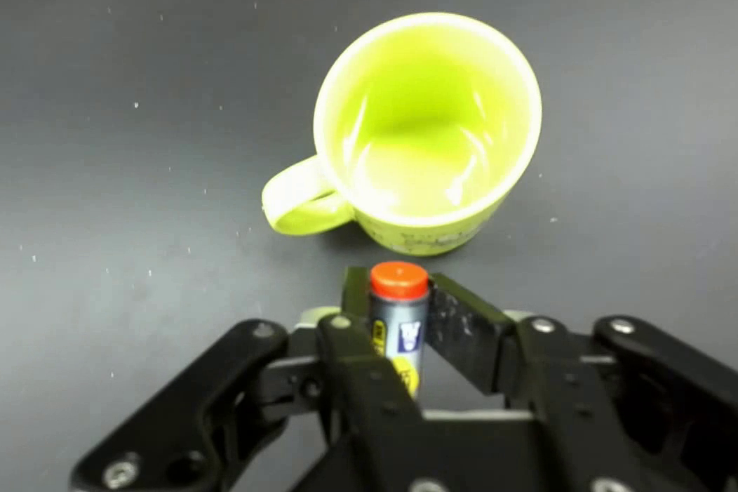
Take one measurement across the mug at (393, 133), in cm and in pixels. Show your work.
True size ≈ 8.0 cm
Edge pixels: (319, 92), (504, 196)
Size in the image = sqrt((504 - 319)^2 + (196 - 92)^2) = 212 px
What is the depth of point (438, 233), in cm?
20.4
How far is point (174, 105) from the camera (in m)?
0.33
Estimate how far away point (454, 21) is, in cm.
19.7
